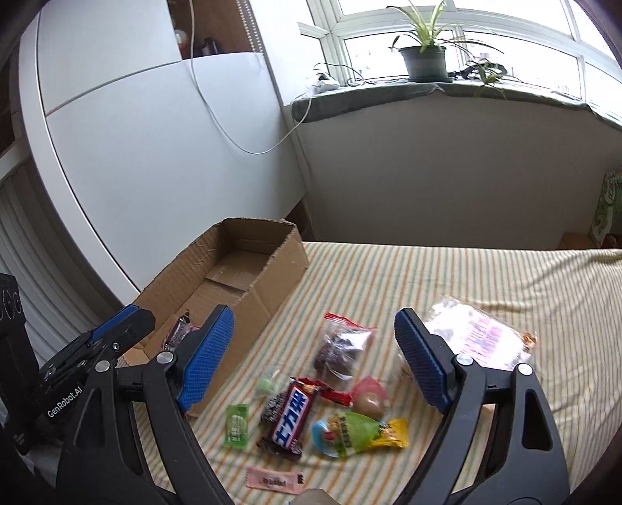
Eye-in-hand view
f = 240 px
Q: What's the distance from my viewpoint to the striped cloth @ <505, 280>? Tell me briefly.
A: Depth: 21.1 centimetres.
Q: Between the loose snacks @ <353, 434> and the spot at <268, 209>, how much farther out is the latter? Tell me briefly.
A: Something like 52.3 centimetres.
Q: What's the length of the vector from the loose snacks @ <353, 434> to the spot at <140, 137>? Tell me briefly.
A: About 49.7 centimetres, straight-line.
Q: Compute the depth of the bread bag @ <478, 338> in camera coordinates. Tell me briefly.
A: Estimated at 14.9 centimetres.
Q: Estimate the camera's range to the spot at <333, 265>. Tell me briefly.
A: The depth is 31.4 centimetres.
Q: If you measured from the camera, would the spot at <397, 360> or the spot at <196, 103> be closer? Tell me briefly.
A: Going with the spot at <397, 360>.
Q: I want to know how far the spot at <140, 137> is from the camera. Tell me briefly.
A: The depth is 30.6 centimetres.
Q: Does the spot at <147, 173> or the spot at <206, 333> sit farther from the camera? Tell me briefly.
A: The spot at <147, 173> sits farther back.
